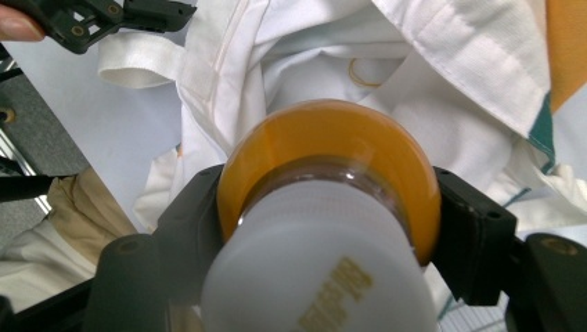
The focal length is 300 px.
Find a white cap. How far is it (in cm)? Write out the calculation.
Pixel: (314, 271)
Opposite edges: (219, 255), (413, 255)
Apparent size = 413 - 219 = 194 px
Real size ≈ 3.5 cm
Depth = focal length · real size / apparent size = 300 · 3.5 / 194 = 5.4 cm
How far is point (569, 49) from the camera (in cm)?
14.3
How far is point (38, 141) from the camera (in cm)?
109.9
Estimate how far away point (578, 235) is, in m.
0.240
